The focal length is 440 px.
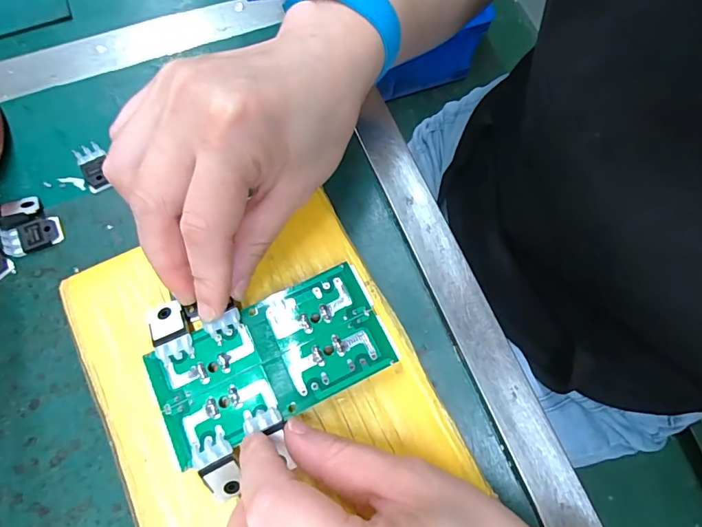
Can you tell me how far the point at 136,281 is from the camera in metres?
0.221

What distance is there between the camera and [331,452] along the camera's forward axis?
6.66 inches

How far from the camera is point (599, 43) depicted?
0.621ft

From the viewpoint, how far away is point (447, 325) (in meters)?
0.232

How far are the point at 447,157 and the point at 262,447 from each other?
34.0cm

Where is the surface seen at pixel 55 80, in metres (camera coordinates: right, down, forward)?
(-0.176, -0.109, 0.263)

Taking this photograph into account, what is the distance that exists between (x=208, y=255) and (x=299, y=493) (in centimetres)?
9.1

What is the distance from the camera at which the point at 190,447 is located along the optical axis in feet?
0.607

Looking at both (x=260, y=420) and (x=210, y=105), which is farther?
(x=260, y=420)

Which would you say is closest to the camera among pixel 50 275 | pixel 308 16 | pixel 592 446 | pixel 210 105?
pixel 210 105

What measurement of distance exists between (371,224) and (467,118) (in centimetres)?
24.0

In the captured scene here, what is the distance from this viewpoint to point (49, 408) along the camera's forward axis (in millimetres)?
214

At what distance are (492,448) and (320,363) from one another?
0.312ft

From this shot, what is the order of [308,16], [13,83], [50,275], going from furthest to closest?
[13,83] > [50,275] > [308,16]

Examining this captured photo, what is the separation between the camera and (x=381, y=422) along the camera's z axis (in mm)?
203

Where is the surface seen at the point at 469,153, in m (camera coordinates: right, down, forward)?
(0.102, -0.094, 0.376)

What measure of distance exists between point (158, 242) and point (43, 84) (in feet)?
0.533

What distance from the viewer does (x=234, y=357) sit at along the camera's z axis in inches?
7.85

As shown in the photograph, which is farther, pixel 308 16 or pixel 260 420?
pixel 308 16

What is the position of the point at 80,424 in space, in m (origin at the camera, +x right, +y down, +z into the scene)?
(-0.130, 0.077, 0.212)

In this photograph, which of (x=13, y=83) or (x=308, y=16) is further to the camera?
(x=13, y=83)

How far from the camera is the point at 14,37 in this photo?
271mm

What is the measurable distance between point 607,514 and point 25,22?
118.8cm
